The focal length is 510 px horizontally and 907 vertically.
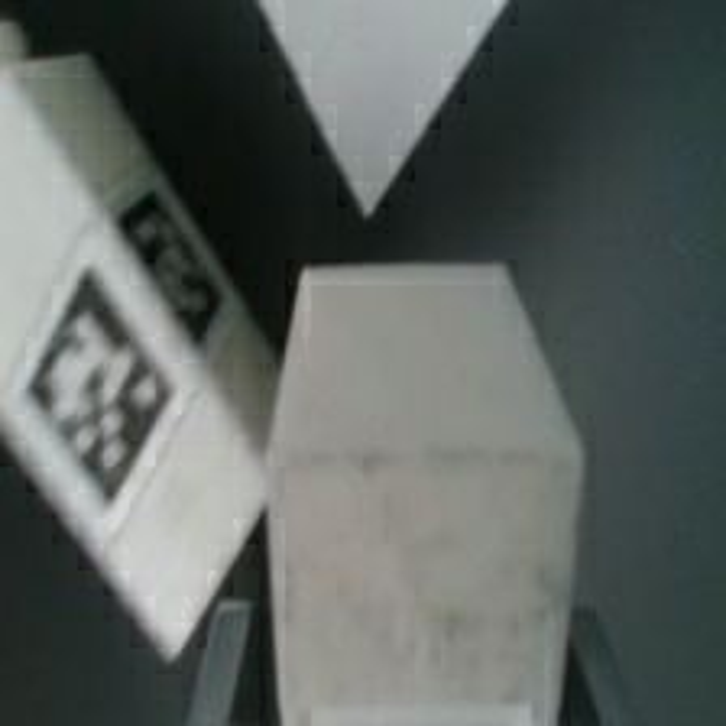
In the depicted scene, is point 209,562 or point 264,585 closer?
point 209,562

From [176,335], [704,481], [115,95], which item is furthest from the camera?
[704,481]

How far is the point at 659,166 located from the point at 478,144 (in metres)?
0.04

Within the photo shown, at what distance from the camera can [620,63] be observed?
121mm

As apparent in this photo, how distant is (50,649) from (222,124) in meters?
0.10

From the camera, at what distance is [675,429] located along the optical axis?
13.8 cm

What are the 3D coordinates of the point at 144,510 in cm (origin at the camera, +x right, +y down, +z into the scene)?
(-4.5, 1.7, 10.3)

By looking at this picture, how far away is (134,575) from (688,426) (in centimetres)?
13.9

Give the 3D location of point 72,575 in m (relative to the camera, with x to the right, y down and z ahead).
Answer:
(-0.080, 0.033, 0.140)

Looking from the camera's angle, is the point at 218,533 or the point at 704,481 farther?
the point at 704,481

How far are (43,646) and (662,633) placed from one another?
17.7 cm

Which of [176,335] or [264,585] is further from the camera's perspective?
[264,585]

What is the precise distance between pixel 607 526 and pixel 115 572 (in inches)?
4.89

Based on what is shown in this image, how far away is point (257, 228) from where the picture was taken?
124 millimetres

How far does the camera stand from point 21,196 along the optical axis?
9.1cm

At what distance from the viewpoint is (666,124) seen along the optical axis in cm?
12.4

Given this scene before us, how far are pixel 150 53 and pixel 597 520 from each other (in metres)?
0.13

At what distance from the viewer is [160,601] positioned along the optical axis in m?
0.11

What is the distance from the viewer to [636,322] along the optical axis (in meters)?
0.13

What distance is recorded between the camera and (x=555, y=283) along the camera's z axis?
13.0 cm

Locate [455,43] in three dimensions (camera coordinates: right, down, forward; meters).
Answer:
(0.020, -0.040, 0.117)

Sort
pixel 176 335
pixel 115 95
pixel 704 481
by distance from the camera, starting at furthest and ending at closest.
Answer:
pixel 704 481 > pixel 115 95 > pixel 176 335

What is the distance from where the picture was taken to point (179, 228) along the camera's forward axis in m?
0.12
